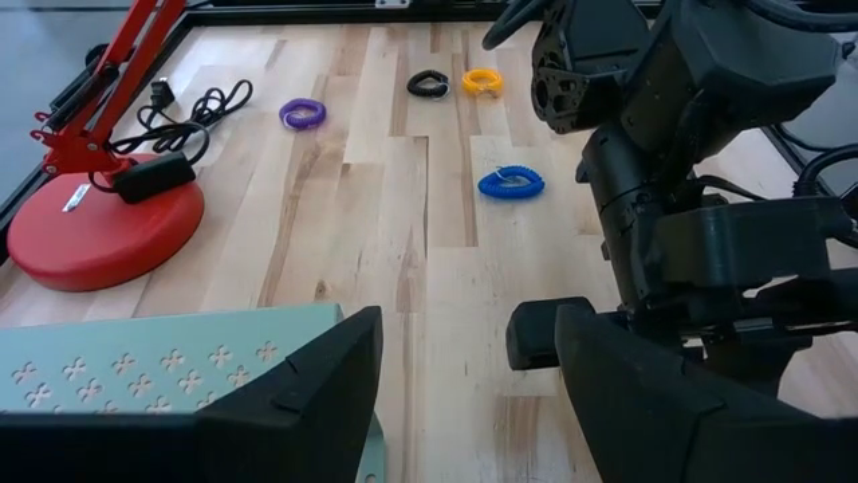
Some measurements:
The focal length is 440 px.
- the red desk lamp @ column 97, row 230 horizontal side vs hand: left
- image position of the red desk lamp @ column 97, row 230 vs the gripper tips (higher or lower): higher
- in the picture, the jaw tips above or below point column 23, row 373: above
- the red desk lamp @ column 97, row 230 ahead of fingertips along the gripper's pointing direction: 24.0 centimetres
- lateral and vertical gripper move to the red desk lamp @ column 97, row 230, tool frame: 28.8 centimetres left; 5.4 centimetres down
